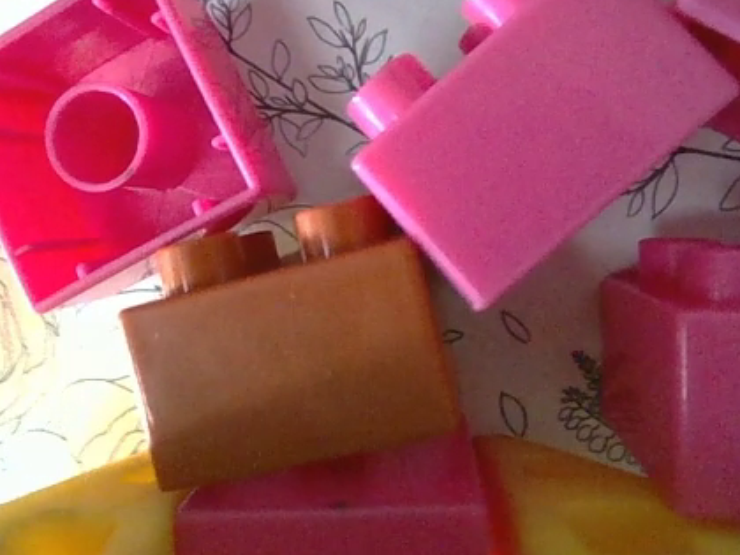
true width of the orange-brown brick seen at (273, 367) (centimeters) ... 3
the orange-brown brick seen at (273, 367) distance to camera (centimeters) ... 7
